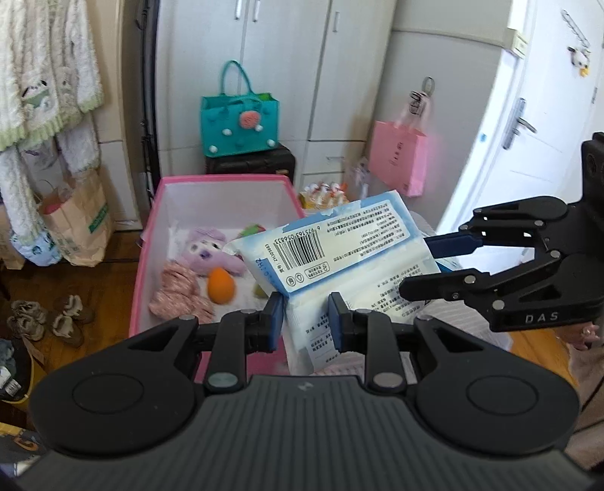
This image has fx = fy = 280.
<question>From the camera's point of view, which is nearer: the orange egg-shaped sponge near (222,285) or the open pink box near (223,181)?</question>
<answer>the orange egg-shaped sponge</answer>
<question>Is the teal bag near (240,125) in front of the pink bag near (398,162), as seen from the camera?</question>
<answer>yes</answer>
<question>Please report the distance between the lens and the purple plush near (210,249). No need to be exact.</question>
<answer>0.39 meters</answer>
<question>Guess how far the pink scrunchie cloth near (177,295) is from the lens. No need to be exact.</question>
<answer>0.29 meters</answer>
<question>distance the spot at pixel (395,237) and the black suitcase near (251,164)
No need to be exact.</question>
<answer>0.91 meters</answer>
<question>depth from camera for the black suitcase near (251,164)
No need to be exact.</question>
<answer>1.02 meters</answer>
<question>How far does the white door near (529,113) lie from the point of view of this shot? No need to be exact.</question>
<answer>0.76 meters</answer>
<question>From where this photo was taken, how far away is the spot at pixel (313,16)? No need to be exact.</question>
<answer>0.92 meters</answer>
